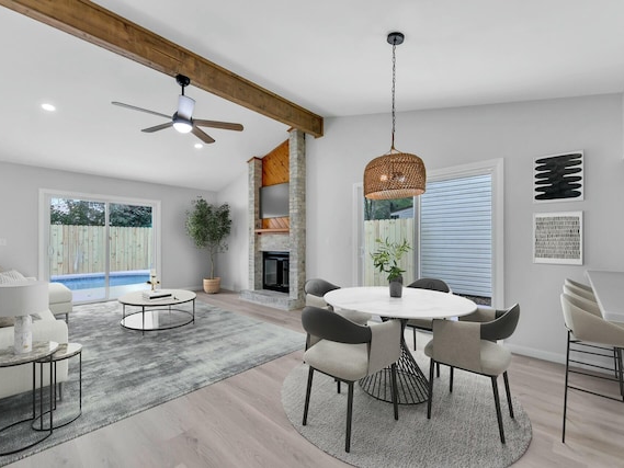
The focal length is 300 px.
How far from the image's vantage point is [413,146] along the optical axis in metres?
4.03

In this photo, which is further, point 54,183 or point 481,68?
point 54,183

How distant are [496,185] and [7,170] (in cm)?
715

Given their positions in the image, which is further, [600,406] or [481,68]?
[481,68]

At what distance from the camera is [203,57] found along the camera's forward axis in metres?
3.11

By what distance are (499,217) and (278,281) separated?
12.9 feet

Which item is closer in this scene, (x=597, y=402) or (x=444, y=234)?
(x=597, y=402)

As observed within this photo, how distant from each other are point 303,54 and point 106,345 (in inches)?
146

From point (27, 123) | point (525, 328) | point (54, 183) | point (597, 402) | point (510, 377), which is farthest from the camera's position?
point (54, 183)

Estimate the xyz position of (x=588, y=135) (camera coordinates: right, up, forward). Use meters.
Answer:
(2.58, 0.92, 2.93)

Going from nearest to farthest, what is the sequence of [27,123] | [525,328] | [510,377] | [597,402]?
1. [597,402]
2. [510,377]
3. [525,328]
4. [27,123]

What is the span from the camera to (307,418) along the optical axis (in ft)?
6.77

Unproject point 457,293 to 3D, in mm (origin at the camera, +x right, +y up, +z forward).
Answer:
(1827, -746, 3875)

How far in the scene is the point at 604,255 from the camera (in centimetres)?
286

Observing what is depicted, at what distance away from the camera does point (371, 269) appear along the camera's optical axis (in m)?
4.58

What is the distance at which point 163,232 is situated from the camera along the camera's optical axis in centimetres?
660

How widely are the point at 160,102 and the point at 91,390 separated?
10.9 ft

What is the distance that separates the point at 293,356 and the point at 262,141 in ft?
12.8

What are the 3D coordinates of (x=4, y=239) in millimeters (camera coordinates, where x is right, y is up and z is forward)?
(-4937, -89, 4689)

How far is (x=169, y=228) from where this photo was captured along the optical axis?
6705 mm

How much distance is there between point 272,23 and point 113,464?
313cm

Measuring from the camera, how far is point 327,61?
290 centimetres

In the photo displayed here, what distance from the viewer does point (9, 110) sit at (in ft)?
11.9
